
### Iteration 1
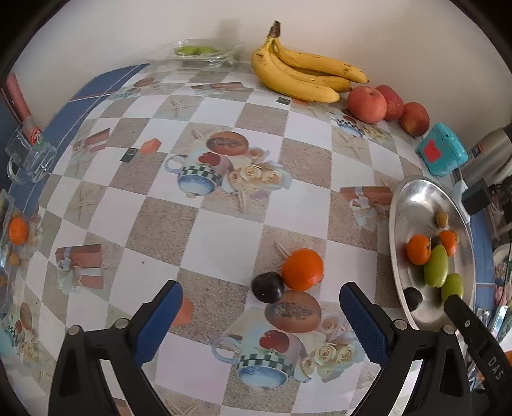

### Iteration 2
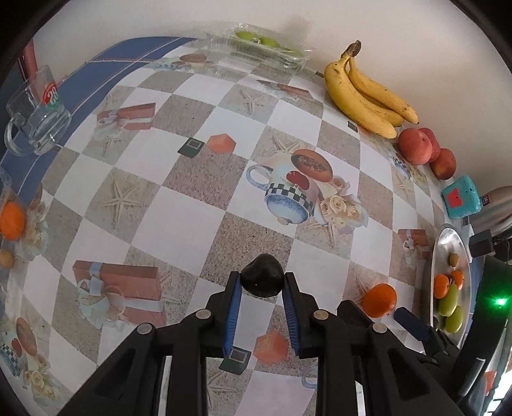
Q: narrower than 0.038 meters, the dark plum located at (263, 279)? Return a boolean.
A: true
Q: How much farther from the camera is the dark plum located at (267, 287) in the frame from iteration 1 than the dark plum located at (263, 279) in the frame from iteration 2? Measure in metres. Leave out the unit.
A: 0.045
